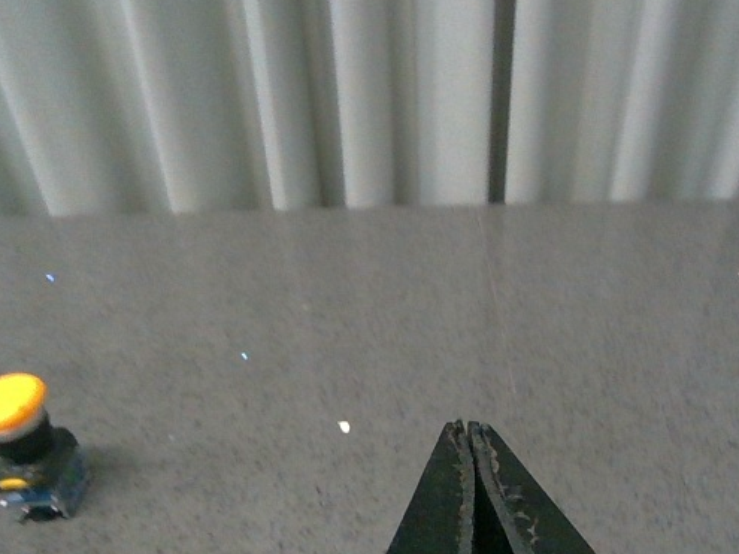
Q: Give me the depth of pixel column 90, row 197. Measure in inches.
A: 28 inches.
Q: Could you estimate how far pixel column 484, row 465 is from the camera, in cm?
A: 8 centimeters.
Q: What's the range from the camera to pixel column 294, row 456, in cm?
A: 36 centimeters.
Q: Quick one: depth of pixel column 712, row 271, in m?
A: 0.52 meters.
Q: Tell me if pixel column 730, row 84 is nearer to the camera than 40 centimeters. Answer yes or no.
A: No.
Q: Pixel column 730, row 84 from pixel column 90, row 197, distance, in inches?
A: 28 inches.
